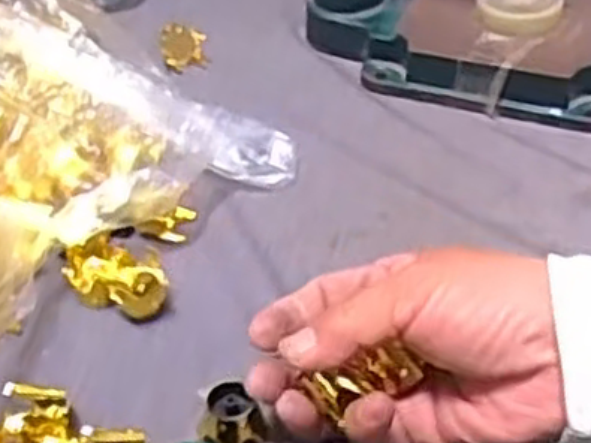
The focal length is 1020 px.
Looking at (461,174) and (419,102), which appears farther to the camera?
(419,102)

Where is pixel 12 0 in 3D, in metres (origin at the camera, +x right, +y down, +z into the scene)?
(-0.166, -0.129, 0.600)

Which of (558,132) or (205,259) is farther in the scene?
(558,132)

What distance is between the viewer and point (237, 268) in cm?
50.9

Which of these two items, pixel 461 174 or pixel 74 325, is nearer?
pixel 74 325

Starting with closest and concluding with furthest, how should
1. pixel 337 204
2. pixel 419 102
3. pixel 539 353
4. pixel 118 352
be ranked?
pixel 539 353, pixel 118 352, pixel 337 204, pixel 419 102

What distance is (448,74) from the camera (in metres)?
0.620

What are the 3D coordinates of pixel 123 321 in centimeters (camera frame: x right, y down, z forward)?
(-8.3, 4.8, 49.0)

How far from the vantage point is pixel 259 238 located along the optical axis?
0.527 m

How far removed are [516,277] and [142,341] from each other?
0.190 meters

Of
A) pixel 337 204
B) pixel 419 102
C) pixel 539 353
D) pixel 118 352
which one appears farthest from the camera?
pixel 419 102

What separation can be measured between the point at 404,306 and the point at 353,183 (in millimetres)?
197

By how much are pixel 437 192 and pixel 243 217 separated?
0.107 meters

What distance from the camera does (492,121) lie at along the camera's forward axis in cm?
60.8

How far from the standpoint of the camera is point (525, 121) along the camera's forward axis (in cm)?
60.6

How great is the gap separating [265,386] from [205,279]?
0.390 feet

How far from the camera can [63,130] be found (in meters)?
0.546

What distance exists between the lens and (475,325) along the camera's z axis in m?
0.366

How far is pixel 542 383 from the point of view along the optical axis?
36.9 centimetres

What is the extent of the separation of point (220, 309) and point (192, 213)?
7.7 cm

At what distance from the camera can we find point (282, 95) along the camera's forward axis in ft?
2.084

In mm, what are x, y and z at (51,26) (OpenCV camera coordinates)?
(-138, -110, 577)

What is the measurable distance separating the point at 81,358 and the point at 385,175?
7.82 inches
